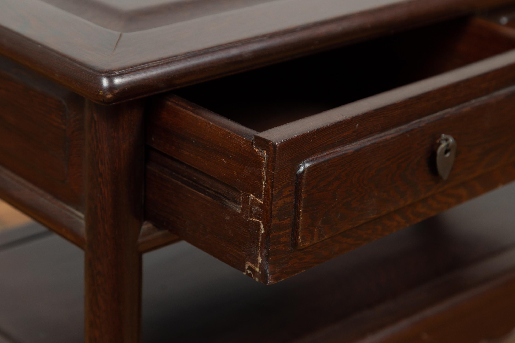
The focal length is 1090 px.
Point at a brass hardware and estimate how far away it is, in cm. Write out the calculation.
Pixel: (445, 156)
Endpoints: (443, 179), (448, 135)
Size in the image = sqrt((448 - 443)^2 + (179 - 135)^2) = 44 px
Physical size ≈ 4.0 cm
Depth = focal length * physical size / size in the image = 1090 * 4.0 / 44 = 99.1 cm
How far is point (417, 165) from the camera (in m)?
0.97
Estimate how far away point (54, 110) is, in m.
0.96
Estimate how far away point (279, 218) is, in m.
0.87
